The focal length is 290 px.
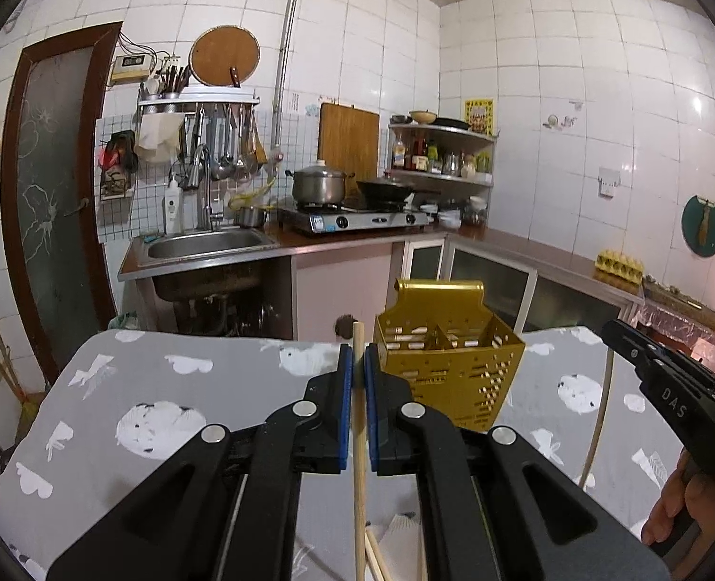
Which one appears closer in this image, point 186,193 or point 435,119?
point 186,193

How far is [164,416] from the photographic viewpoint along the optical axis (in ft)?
0.90

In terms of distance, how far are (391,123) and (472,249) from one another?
1.03 m

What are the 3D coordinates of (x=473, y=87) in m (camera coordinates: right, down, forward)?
(0.867, -1.506, 1.675)

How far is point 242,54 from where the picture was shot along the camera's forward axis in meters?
1.03

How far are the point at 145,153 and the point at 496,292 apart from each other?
177.4cm

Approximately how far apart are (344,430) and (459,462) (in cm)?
3.3

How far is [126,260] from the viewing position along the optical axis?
0.77 m

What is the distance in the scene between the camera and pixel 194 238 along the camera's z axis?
106.0cm

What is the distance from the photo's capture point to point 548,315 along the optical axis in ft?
3.93

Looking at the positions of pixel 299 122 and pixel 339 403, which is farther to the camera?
pixel 299 122

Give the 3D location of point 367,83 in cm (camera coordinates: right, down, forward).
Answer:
(6.7, -132.4, 153.6)

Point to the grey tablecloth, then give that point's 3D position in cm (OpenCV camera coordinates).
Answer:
[168,406], at (-23.6, 14.7, 29.1)

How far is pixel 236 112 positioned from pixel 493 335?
1433mm

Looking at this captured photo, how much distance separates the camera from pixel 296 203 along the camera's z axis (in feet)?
4.17

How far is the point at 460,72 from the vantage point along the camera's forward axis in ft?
5.60

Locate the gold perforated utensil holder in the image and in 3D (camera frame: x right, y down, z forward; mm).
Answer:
(453, 368), at (91, 75, 262)

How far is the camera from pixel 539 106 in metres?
1.35

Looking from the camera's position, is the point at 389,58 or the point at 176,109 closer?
the point at 176,109
